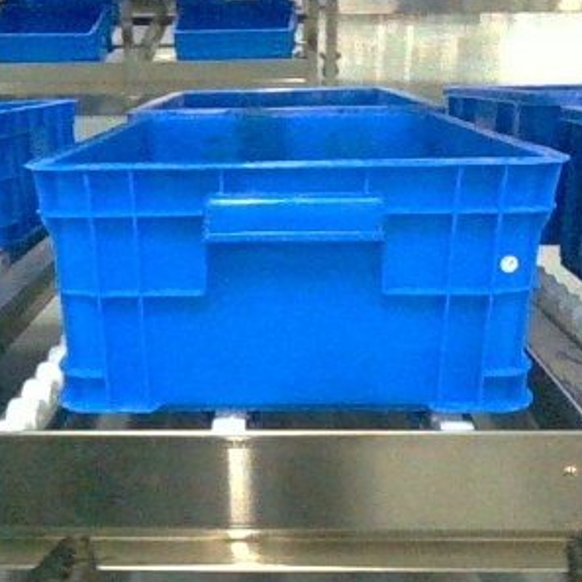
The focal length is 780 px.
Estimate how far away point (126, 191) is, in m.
0.450
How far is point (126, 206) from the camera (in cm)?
45.6
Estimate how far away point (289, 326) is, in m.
0.487
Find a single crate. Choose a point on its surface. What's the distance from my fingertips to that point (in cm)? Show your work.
Where the fingertips would meet: pixel (312, 575), depth ≈ 10.1 cm
Single crate: pixel (291, 255), depth ≈ 46.2 cm
Forward = object depth − fingertip depth = 46.2 − 10.1 = 36.1 cm
Right of the fingertips ≈ 1.9 cm
Down from the fingertips ≈ -10.8 cm
Total distance = √(forward² + right² + down²) = √(36.1² + 1.9² + (-10.8)²) = 37.7 cm
